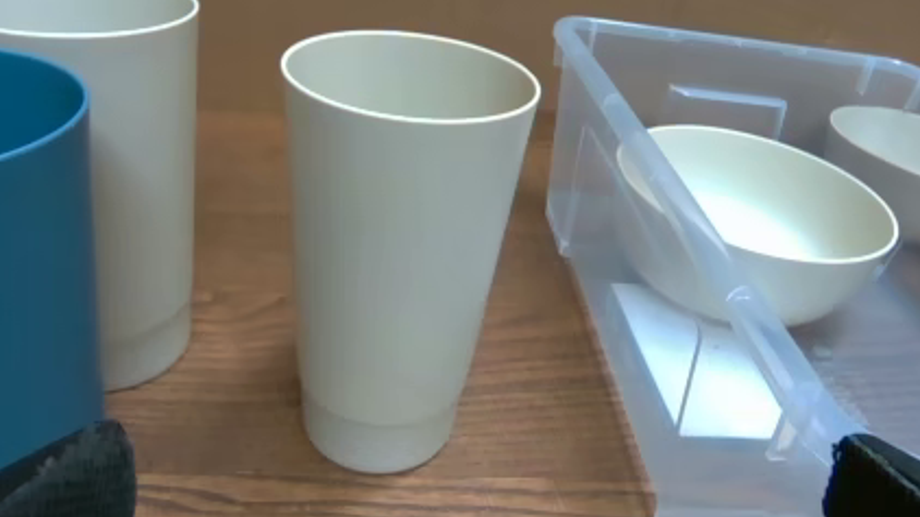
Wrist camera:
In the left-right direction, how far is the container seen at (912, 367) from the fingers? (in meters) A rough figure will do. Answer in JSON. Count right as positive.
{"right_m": 0.25}
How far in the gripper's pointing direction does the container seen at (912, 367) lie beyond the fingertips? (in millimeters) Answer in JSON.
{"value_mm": 261}
